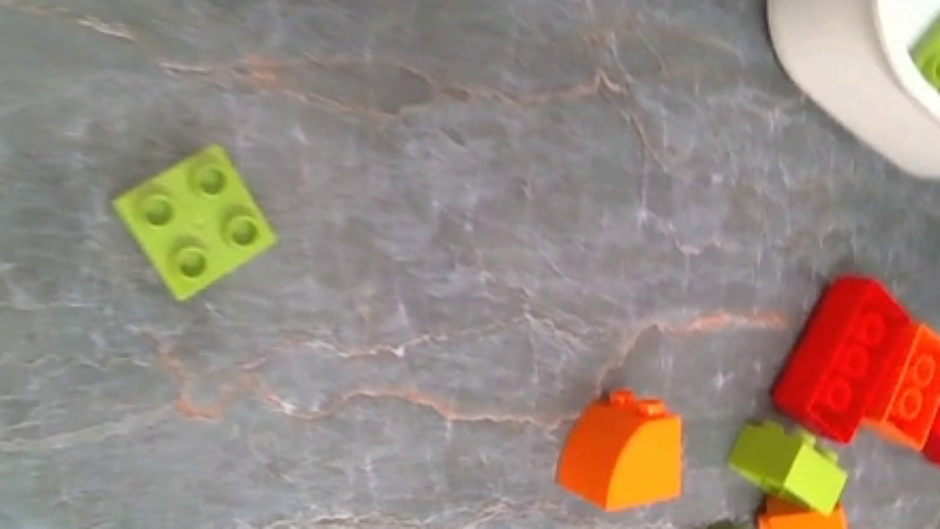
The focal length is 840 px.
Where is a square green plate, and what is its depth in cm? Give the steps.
Position in the image: (195, 217)
Edge pixels: (144, 253), (248, 188)
Apparent span = sqrt((248 - 144)**2 + (253 - 188)**2) = 123 px
Real span ~ 3.2 cm
Distance from the camera = focal length * real span / apparent span = 840 * 3.2 / 123 = 21.9 cm
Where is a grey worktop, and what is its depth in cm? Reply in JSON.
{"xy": [442, 80], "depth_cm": 27.7}
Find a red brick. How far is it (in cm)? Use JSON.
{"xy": [844, 358], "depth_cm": 34.6}
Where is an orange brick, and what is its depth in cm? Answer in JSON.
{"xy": [906, 384], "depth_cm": 36.7}
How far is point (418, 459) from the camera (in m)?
0.28
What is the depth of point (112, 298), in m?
0.24
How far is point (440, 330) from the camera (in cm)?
28.3
